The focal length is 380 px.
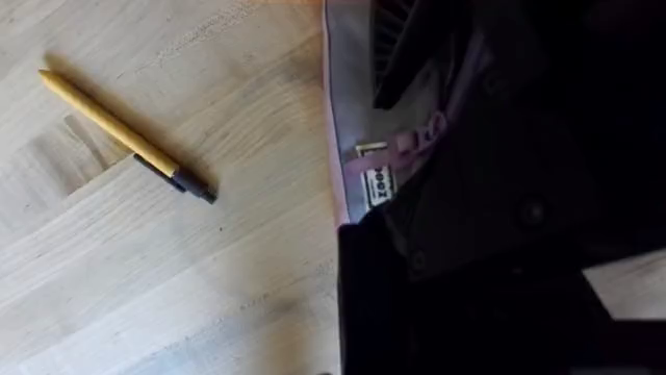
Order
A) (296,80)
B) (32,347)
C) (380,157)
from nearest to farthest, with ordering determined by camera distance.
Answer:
(380,157) → (296,80) → (32,347)

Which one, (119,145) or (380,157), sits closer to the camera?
(380,157)

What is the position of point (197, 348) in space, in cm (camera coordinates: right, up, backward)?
(-10.4, -12.3, -29.7)

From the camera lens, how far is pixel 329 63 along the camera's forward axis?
0.660 ft

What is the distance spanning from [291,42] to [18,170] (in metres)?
0.23

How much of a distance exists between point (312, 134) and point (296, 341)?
0.515 feet

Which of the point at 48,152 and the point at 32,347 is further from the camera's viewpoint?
the point at 32,347

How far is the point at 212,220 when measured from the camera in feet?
0.91

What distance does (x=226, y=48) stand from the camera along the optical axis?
0.26 metres

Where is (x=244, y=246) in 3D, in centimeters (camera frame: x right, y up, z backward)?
(-6.3, -4.0, -27.9)

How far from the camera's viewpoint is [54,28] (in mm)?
262

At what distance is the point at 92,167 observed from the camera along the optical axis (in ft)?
0.91

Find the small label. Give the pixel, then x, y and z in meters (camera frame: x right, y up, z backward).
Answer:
[376,186], at (0.024, 0.002, -0.198)

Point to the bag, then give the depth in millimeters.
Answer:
[349,104], 201 millimeters

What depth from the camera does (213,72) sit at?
0.26 meters

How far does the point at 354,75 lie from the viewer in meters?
0.20

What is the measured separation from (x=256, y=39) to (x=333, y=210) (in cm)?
12.7

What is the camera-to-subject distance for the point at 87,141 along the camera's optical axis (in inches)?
10.79

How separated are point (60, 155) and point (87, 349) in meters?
0.16
